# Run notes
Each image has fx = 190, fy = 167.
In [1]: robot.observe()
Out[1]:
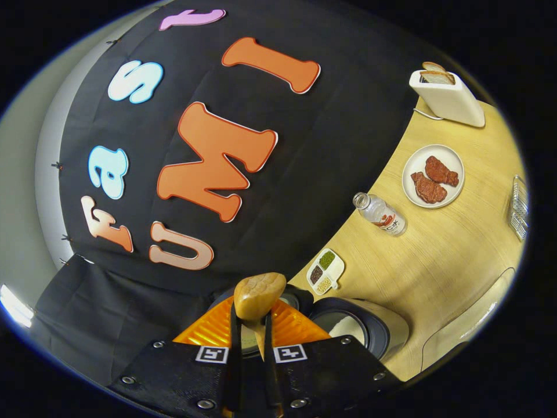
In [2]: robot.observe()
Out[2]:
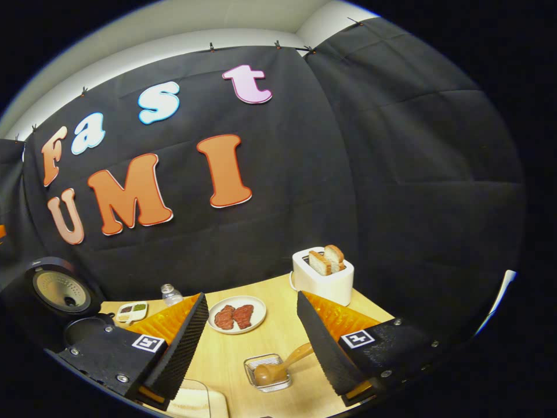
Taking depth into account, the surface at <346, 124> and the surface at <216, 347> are 1.08 m apart.
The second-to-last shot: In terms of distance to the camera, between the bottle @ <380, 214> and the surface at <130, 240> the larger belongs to the surface at <130, 240>.
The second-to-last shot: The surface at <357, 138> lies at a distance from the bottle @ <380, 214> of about 0.33 m.
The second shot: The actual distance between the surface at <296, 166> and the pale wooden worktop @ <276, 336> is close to 0.70 m.
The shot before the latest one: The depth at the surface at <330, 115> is 0.51 m.
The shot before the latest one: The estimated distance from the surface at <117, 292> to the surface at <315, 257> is 1.06 m.
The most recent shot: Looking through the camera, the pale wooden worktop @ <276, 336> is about 0.39 m away.
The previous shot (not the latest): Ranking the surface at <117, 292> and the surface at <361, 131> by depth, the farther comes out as the surface at <117, 292>.
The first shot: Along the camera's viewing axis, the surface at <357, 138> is 0.55 m out.
